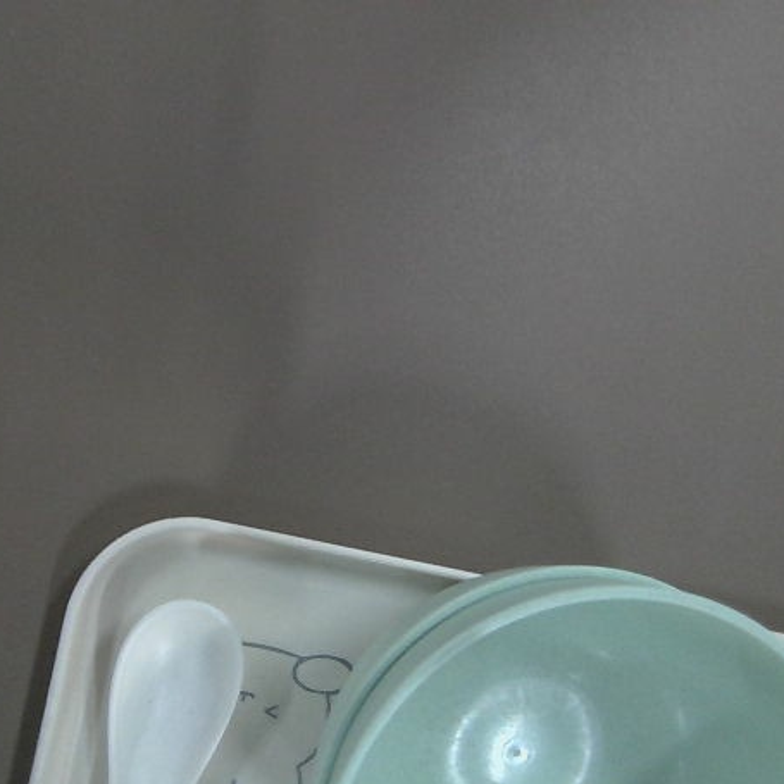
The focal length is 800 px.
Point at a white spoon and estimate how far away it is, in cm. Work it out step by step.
Pixel: (174, 690)
Edges: (109, 713), (230, 713)
Apparent size = 230 - 109 = 121 px
Actual size ≈ 3.4 cm
Depth = focal length * actual size / apparent size = 800 * 3.4 / 121 = 22.5 cm
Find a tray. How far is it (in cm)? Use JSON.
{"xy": [309, 603], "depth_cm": 24.9}
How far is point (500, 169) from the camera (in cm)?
26.0
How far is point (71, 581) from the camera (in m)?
0.238
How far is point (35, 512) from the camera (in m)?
0.237
